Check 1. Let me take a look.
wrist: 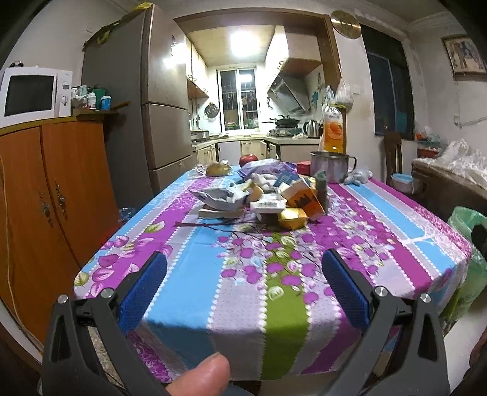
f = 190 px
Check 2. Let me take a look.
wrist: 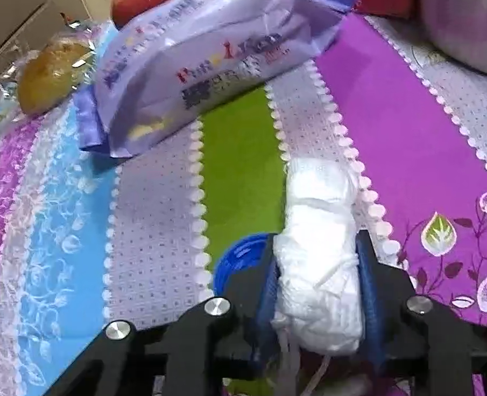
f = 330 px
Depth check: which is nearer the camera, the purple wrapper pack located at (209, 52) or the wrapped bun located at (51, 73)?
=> The closer one is the purple wrapper pack.
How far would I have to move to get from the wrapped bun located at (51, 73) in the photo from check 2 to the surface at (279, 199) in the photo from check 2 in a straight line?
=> I'd say 271 mm.
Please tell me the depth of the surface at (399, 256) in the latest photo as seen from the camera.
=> Maybe 122 mm.
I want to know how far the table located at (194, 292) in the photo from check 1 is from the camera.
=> Around 201 mm.
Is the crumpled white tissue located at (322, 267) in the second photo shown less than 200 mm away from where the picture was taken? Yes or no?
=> yes
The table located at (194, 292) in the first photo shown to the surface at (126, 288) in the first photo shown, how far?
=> Approximately 151 mm.
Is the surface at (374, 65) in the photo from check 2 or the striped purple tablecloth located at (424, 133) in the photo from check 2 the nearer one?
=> The nearer one is the striped purple tablecloth located at (424, 133) in the photo from check 2.
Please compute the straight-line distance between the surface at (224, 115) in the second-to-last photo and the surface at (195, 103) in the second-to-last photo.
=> Best guess: 640 mm.
